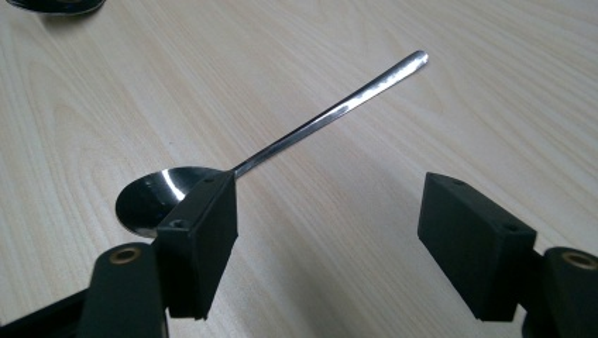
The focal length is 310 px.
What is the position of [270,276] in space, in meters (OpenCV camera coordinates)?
(-0.013, 0.049, 0.139)

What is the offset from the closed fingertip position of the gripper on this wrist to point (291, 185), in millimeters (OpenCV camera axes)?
(-12, 2, 43)

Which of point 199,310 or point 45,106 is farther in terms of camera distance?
point 45,106

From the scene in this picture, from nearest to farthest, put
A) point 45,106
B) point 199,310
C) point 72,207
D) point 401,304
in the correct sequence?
1. point 199,310
2. point 401,304
3. point 72,207
4. point 45,106

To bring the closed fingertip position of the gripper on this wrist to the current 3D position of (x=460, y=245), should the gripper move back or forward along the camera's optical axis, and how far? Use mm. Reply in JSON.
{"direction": "back", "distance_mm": 34}

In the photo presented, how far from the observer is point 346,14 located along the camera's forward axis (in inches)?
7.92

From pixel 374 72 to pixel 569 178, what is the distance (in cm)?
11.3

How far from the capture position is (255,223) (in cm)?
14.9

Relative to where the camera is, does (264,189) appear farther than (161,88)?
No

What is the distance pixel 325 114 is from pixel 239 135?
0.161 ft

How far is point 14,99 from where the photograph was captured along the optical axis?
0.18 meters

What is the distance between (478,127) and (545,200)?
4.7cm

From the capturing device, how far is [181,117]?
0.17 meters

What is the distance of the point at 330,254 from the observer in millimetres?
142

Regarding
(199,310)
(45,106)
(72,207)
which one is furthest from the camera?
(45,106)

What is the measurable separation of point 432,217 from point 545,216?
0.09m

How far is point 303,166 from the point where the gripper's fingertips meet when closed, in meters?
0.05

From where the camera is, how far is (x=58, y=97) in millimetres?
183

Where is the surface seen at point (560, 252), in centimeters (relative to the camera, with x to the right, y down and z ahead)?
(5.4, 1.7, 6.2)

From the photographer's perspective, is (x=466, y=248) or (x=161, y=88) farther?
(x=161, y=88)

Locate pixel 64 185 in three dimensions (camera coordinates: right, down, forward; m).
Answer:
(-0.123, 0.009, 0.160)

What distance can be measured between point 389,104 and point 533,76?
87mm

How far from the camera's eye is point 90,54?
0.642ft

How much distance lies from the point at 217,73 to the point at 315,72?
0.06m

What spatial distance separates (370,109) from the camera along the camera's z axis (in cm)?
17.2

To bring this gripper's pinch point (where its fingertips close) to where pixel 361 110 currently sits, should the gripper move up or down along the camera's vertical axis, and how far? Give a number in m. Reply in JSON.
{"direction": "up", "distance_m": 0.039}

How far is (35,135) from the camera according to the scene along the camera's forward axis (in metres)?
0.17
